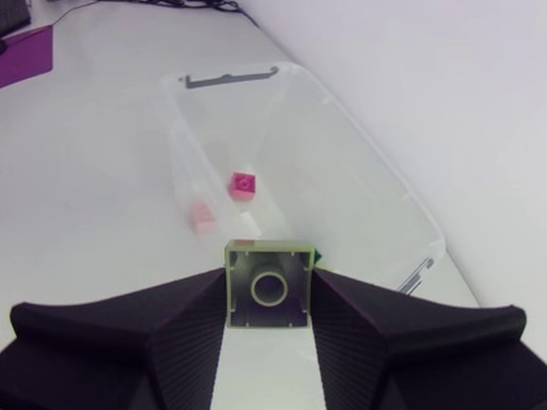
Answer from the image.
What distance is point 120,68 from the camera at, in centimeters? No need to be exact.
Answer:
49 cm
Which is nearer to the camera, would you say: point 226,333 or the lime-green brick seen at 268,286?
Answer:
The lime-green brick seen at 268,286
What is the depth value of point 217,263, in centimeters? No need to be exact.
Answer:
36 cm
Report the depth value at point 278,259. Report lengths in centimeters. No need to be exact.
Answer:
10 cm
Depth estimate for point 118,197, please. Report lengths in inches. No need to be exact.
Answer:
14 in
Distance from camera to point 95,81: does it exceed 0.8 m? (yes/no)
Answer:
No
